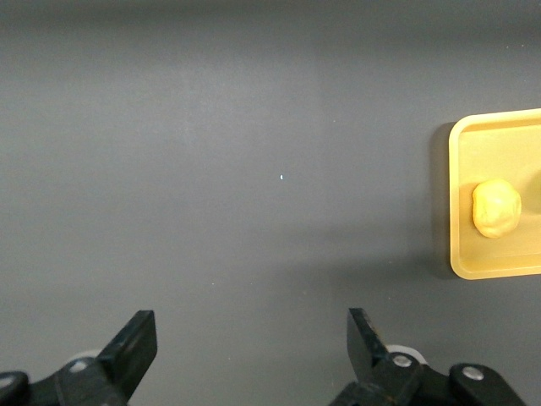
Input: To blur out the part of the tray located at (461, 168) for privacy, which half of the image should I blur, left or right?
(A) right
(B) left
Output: (A) right
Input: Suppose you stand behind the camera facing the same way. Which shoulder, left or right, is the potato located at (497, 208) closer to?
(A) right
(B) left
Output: (A) right
